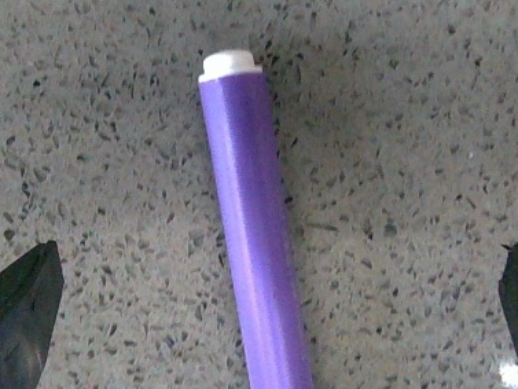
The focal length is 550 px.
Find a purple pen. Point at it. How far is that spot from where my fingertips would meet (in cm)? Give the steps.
Where the fingertips would meet: pixel (276, 266), depth ≈ 10.2 cm
Purple pen: pixel (235, 101), depth ≈ 12.6 cm
Ahead = object depth − fingertip depth = 12.6 − 10.2 = 2.4 cm
Right of the fingertips ≈ -0.7 cm
Down from the fingertips ≈ -3.3 cm
Straight-line distance = √(ahead² + right² + down²) = √(2.4² + (-0.7)² + (-3.3)²) = 4.1 cm
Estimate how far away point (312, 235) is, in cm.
14.0
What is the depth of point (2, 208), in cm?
13.9
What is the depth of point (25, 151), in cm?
13.8
